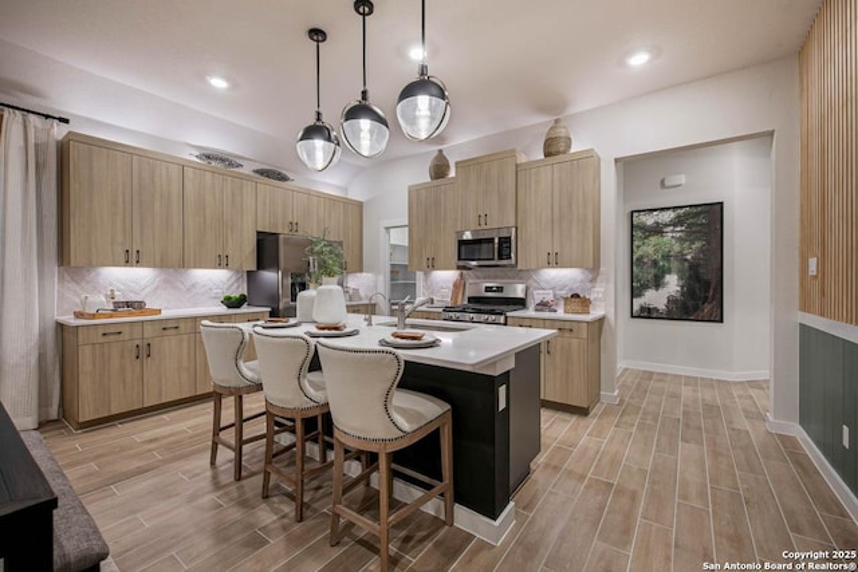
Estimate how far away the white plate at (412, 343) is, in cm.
193.3
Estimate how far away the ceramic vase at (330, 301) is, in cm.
260.9
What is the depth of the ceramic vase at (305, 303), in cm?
291.4
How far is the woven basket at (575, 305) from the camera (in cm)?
402.3
